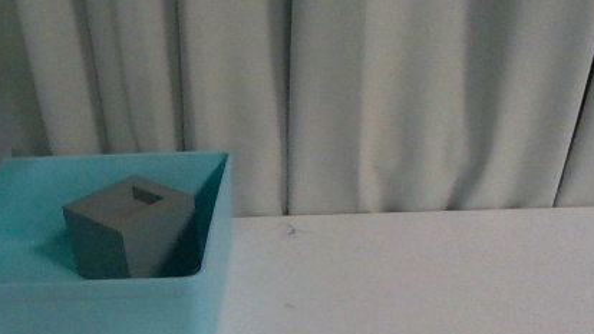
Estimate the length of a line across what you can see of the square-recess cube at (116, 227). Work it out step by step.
Physical size ≈ 11.4 cm
Opposite edges: (68, 229), (189, 225)
Apparent size = √((189 − 68)² + (229 − 225)²) = 121 px
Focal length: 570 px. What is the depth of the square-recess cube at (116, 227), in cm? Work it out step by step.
Depth = focal length × physical size / apparent size = 570 × 11.4 / 121 = 53.7 cm
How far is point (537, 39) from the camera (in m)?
0.57
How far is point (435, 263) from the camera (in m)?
0.60
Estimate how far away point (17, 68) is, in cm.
59.9
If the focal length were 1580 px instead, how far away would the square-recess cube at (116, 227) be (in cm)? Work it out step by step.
Depth = focal length × physical size / apparent size = 1580 × 11.4 / 121 = 148.9 cm
